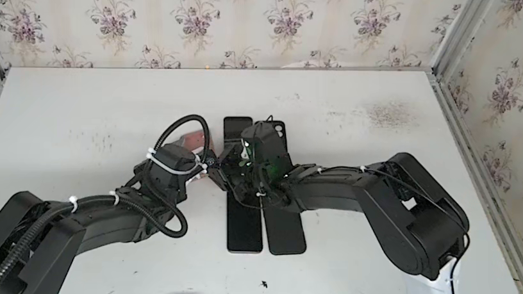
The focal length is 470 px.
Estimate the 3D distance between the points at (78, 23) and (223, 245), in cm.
66.9
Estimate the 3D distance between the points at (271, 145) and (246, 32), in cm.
48.5
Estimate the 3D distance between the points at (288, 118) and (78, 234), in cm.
75.1
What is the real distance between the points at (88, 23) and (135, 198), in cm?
64.0
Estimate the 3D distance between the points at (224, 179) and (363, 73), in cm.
57.8
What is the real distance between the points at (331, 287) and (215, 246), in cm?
23.0
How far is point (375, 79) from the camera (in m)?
1.269
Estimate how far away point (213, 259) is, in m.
0.906
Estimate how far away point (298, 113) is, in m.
1.166
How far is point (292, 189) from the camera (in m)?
0.752
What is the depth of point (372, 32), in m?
1.227
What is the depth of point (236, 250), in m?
0.908
